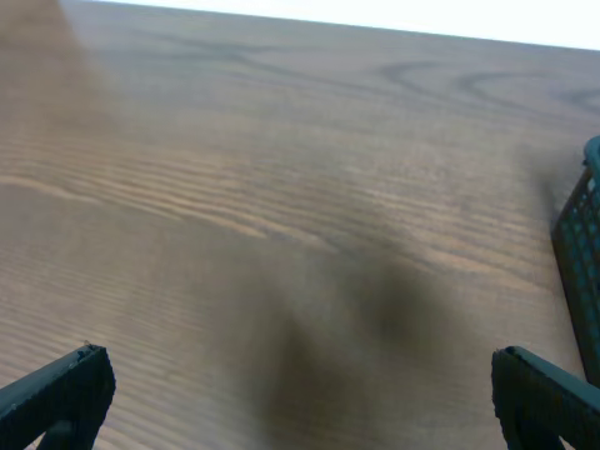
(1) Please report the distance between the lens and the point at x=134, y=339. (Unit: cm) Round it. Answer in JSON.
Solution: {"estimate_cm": 29}
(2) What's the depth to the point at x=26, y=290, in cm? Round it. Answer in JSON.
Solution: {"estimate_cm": 32}
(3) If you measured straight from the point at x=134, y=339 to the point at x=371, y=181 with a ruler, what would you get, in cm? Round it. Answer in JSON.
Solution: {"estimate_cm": 24}
